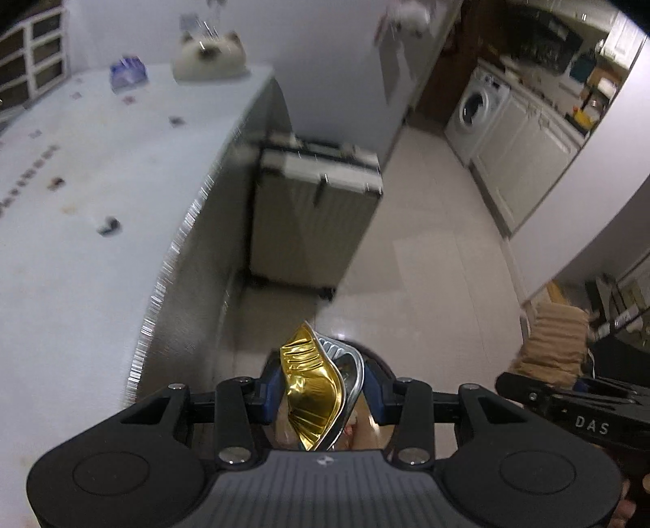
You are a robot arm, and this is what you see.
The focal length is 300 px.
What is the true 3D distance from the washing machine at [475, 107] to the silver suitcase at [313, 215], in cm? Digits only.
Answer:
219.0
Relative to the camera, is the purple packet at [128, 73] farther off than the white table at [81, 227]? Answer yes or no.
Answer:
Yes
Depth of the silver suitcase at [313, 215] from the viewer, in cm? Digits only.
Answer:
84.3
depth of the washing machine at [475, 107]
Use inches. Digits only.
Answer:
77.0
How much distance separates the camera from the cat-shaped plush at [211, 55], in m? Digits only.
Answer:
0.467
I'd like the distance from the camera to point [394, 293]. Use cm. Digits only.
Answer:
129.4
